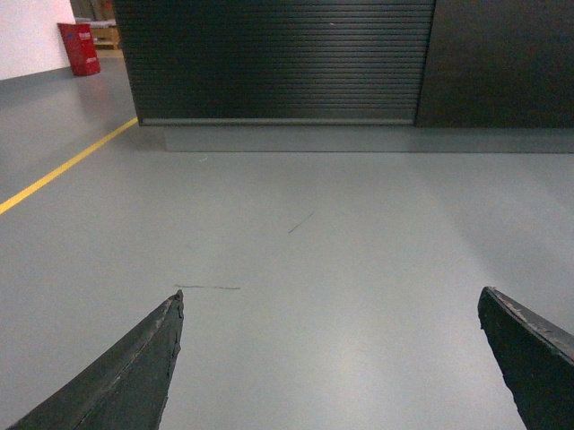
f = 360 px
measured depth of the panel at pixel x=277, y=58 = 1.60m
farther-by the spot at pixel x=367, y=45 vs the spot at pixel x=523, y=323 = 1.47m
the spot at pixel x=352, y=116 camera depth = 1.72m
sensor-to-spot at pixel x=372, y=19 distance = 1.51m
camera depth of the spot at pixel x=276, y=55 = 1.59m
sensor-to-spot at pixel x=78, y=398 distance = 0.07m
the spot at pixel x=91, y=393 z-depth = 0.07m
est. distance the spot at pixel x=78, y=398 to the panel at pixel x=277, y=58 = 1.71m
